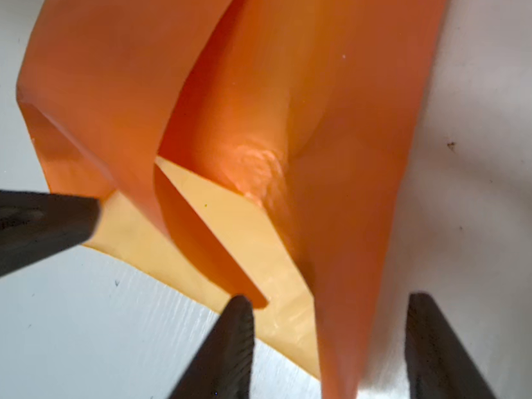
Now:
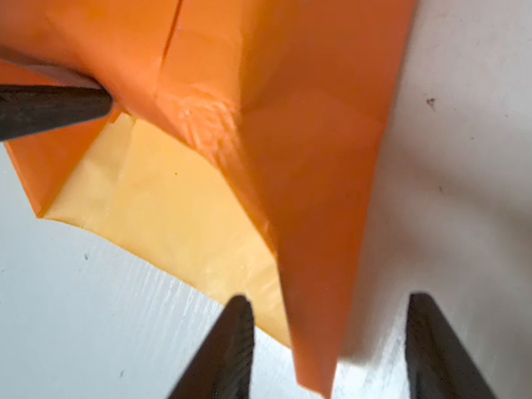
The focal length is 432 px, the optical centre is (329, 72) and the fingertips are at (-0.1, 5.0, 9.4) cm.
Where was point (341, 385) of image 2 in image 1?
out of view
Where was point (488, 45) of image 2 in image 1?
[504, 93]
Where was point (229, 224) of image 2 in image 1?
[258, 256]
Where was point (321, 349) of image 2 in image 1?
[346, 375]
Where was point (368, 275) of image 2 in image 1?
[390, 301]
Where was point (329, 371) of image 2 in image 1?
[351, 394]
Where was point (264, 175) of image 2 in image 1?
[305, 215]
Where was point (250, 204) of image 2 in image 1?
[292, 244]
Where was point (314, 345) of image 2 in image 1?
[340, 373]
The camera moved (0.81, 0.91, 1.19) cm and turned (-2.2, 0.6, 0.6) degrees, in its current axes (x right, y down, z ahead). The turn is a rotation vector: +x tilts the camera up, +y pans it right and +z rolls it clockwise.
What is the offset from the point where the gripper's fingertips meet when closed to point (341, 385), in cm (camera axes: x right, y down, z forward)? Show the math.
In image 1: out of view, so can't triangulate
Depth ≈ 13.7 cm
Right of the camera ≈ 0.4 cm
Down from the camera ≈ 9.3 cm
Offset = (right, down, depth) − fingertips = (0.4, 9.3, 13.7) − (-0.1, 5.0, 9.4) = (0.5, 4.3, 4.3) cm
Between the fingers? no
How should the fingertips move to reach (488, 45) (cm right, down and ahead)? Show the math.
In image 1: (504, 93)
Lens distortion: small, but non-square pixels can throw off triangulation
Depth ≈ 14.0 cm
Right of the camera = (x − centre x) × depth / focal length = (488 − 329) × 14.0 / 432 = 5.2 cm
Down from the camera = (y − centre y) × depth / focal length = (45 − 72) × 14.0 / 432 = -0.9 cm
Offset = (right, down, depth) − fingertips = (5.2, -0.9, 14.0) − (-0.1, 5.0, 9.4) = (5.3, -5.9, 4.6) cm
Between the fingers? no
